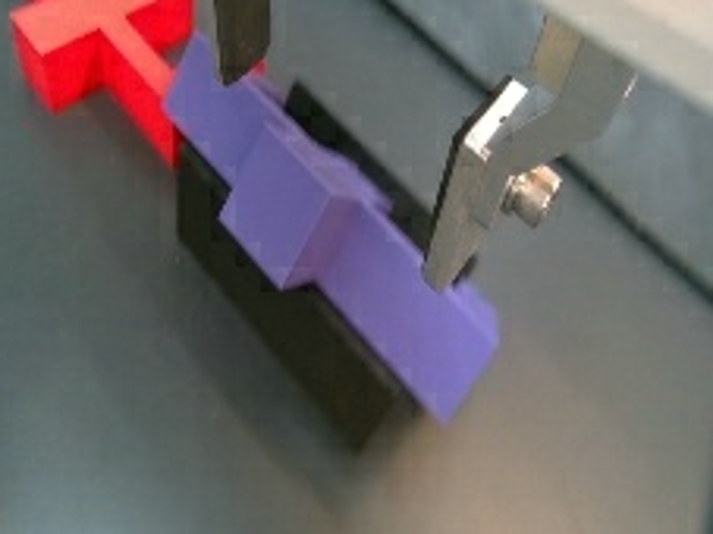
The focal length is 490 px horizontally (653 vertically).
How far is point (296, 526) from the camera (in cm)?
20.1
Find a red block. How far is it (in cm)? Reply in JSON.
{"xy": [98, 20], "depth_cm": 26.8}
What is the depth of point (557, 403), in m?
0.255
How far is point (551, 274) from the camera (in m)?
0.296
